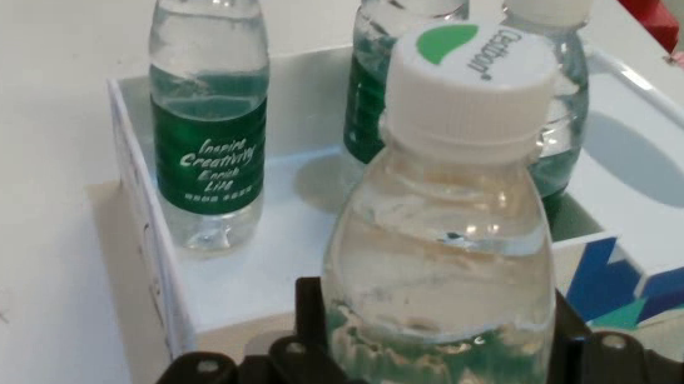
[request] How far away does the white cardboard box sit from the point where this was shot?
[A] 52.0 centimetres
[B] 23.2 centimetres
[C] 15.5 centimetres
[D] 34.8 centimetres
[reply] [D] 34.8 centimetres
